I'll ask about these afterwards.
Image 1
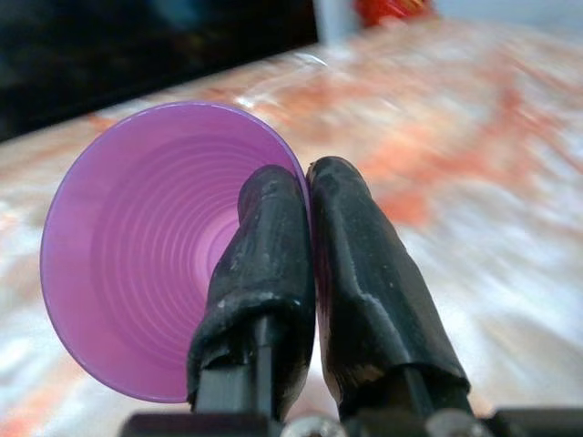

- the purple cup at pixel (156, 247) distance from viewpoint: 0.13 meters
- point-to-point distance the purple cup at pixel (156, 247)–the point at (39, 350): 0.18 meters
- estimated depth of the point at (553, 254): 0.24 meters
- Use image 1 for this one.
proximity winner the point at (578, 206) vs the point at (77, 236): the point at (77, 236)
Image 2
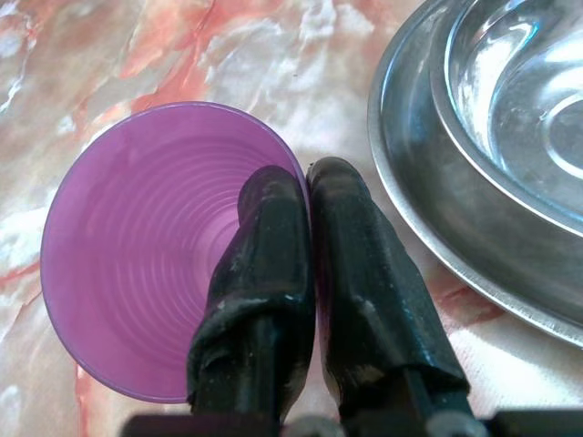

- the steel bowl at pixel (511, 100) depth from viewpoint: 0.17 meters
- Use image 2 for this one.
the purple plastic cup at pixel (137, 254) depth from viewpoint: 0.13 meters
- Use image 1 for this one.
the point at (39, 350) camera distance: 0.25 meters
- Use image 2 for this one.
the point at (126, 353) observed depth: 0.11 meters
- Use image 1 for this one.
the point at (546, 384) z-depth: 0.18 meters
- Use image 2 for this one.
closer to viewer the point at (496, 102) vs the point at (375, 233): the point at (375, 233)
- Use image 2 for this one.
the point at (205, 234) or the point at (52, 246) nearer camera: the point at (52, 246)
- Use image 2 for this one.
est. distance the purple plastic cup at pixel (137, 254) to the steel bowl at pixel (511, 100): 0.17 meters
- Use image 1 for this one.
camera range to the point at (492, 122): 0.41 meters
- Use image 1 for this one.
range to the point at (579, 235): 0.25 meters
